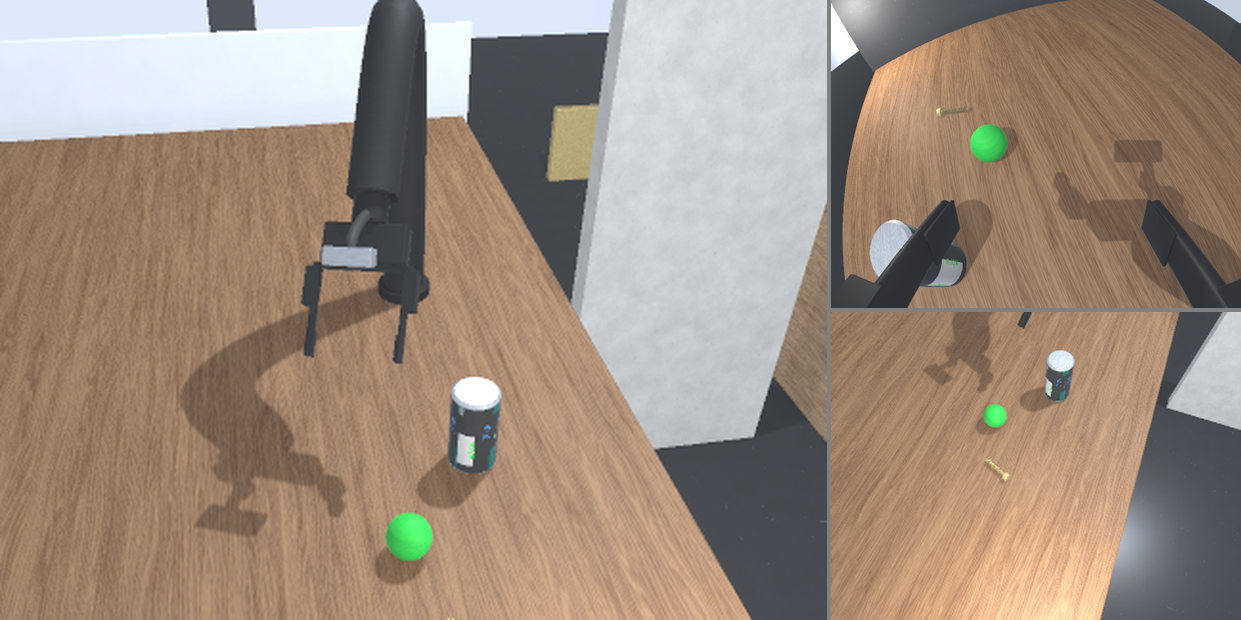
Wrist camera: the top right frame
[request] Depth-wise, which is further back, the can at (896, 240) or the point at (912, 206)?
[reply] The point at (912, 206)
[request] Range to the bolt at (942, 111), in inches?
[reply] Approx. 15.9in
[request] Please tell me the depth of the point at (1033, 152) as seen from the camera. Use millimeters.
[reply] Approx. 342mm
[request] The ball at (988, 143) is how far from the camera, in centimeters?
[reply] Approx. 29.9cm
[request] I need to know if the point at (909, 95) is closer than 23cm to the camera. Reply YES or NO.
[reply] NO
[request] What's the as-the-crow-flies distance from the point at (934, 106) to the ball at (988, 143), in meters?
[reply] Approx. 0.226m
